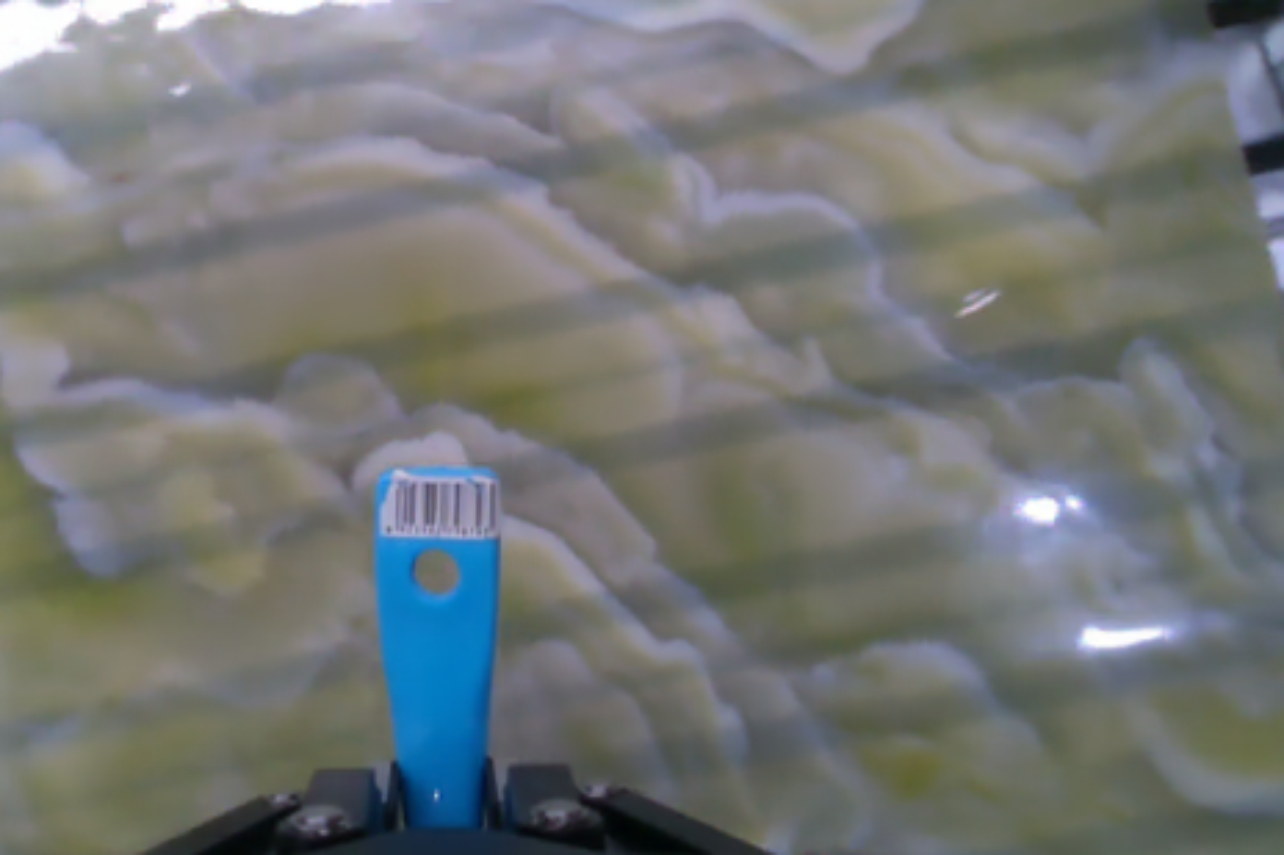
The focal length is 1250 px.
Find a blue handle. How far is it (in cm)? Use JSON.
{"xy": [435, 502], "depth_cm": 15.8}
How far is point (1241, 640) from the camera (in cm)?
31.1
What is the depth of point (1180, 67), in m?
0.325
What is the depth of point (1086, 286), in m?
0.323
